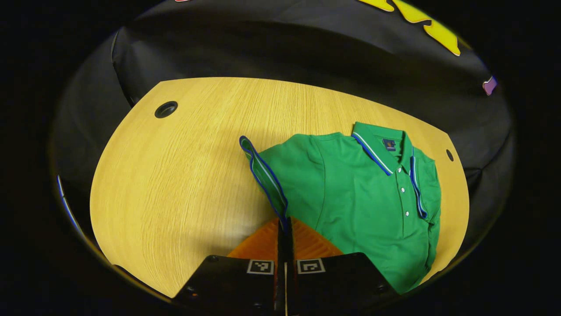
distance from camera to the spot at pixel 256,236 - 9.7 cm
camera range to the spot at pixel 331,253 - 7.2 cm
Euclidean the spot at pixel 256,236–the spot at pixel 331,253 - 6.1 cm
